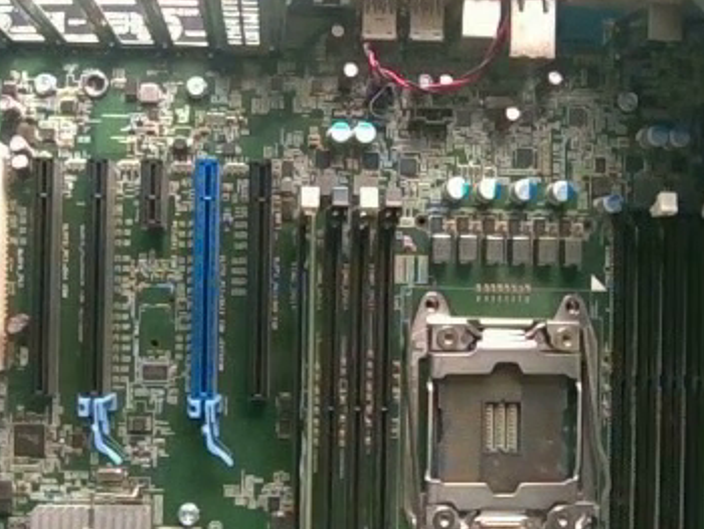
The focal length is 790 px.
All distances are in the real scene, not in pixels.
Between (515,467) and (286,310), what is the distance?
4.30 inches

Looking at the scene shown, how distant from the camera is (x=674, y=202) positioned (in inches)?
12.13

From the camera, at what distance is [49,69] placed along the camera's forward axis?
0.303m

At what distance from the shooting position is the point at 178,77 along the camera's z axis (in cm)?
30.8

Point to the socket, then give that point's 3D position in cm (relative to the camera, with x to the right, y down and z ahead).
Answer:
[499, 425], at (5.8, 6.3, 31.6)

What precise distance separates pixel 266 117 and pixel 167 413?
12.2 centimetres

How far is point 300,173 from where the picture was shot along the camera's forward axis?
312 millimetres

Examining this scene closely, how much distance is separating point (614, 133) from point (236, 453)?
197 millimetres

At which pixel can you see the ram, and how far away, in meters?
(310, 365), 0.306 meters

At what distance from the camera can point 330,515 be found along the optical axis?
0.306 metres

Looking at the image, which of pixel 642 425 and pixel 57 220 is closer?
pixel 57 220

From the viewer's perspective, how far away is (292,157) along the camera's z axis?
1.023 feet

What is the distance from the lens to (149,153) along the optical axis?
30.6 centimetres

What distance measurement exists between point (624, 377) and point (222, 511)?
6.59 inches

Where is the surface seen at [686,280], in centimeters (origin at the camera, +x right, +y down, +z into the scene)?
(13.4, 0.7, 32.6)

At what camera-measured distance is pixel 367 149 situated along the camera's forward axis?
0.315m

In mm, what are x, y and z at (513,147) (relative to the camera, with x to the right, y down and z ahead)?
(64, -46, 321)

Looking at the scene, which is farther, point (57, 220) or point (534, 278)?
point (534, 278)
